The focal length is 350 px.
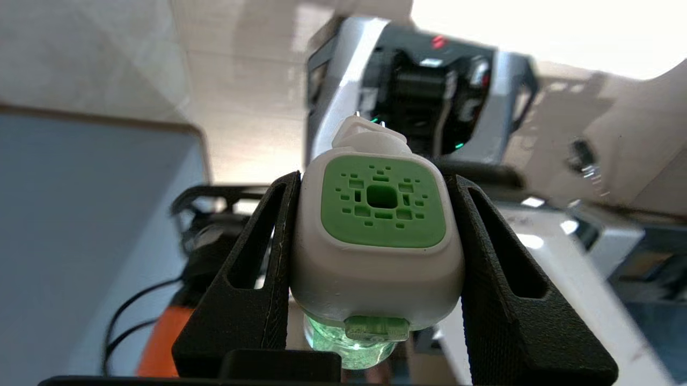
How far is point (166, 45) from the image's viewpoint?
1.037 metres

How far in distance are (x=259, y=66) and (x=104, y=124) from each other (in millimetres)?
622

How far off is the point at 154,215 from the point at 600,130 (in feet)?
4.672

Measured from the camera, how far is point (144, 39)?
1027mm

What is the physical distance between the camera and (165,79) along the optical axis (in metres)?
1.119

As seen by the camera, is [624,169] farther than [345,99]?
Yes

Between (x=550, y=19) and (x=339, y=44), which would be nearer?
(x=550, y=19)

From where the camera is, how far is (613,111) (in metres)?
1.070

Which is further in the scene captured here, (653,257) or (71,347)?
(71,347)

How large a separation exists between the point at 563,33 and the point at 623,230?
283mm

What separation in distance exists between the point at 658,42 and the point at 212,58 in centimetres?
105.0

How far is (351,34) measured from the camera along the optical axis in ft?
2.572

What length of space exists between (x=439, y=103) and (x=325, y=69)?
0.303 m

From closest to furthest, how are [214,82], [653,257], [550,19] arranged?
[550,19], [653,257], [214,82]

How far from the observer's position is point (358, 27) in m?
0.773

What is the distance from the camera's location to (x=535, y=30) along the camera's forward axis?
29.8 centimetres

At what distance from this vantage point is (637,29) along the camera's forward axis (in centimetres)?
29.4

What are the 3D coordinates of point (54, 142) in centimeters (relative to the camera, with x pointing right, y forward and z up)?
(-94.6, 114.6, 18.2)

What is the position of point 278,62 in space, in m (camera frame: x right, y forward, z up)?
(-0.190, 1.053, 0.406)

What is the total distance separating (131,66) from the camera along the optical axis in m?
1.090

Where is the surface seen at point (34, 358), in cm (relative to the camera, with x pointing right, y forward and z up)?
(-66.0, 74.9, -34.6)

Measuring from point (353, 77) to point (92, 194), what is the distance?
0.851 meters

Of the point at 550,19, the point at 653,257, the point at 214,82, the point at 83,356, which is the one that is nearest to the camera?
the point at 550,19
